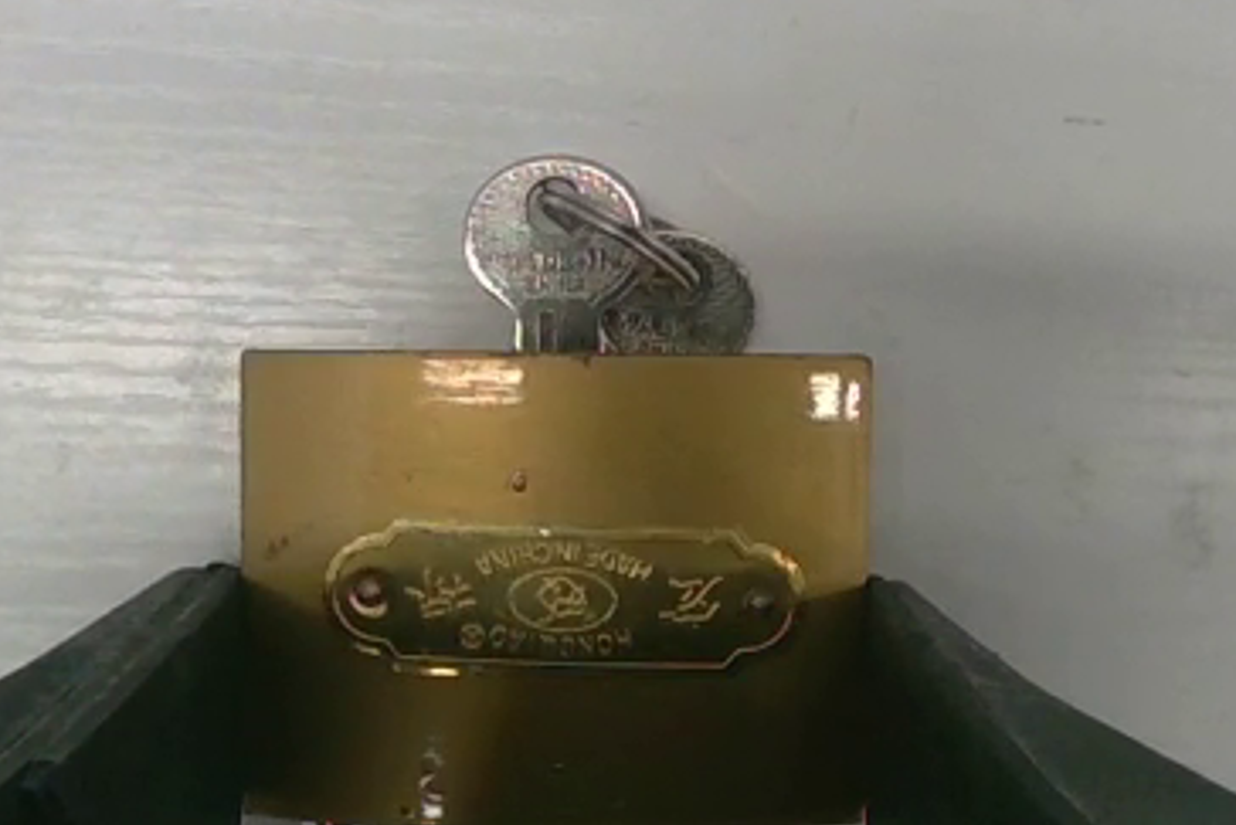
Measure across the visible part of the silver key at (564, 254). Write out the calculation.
Real size ≈ 1.9 cm
Endpoints: (466, 254), (629, 254)
Size in pixels = 629 - 466 = 163 px
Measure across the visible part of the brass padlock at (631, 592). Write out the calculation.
Real size ≈ 6.0 cm
Endpoints: (254, 589), (862, 594)
Size in pixels = sqrt((862 - 254)^2 + (594 - 589)^2) = 608 px
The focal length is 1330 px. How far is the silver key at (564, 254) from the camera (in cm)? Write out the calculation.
Depth = focal length * real size / size in pixels = 1330 * 1.9 / 163 = 15.5 cm
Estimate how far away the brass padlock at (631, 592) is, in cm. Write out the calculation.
Depth = focal length * real size / size in pixels = 1330 * 6.0 / 608 = 13.1 cm
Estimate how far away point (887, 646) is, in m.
0.120
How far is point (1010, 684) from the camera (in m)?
0.106
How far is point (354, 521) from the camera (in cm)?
12.9
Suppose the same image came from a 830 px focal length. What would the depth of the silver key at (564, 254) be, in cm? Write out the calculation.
Depth = focal length * real size / size in pixels = 830 * 1.9 / 163 = 9.7 cm
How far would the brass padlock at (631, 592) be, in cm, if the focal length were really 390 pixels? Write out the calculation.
Depth = focal length * real size / size in pixels = 390 * 6.0 / 608 = 3.8 cm
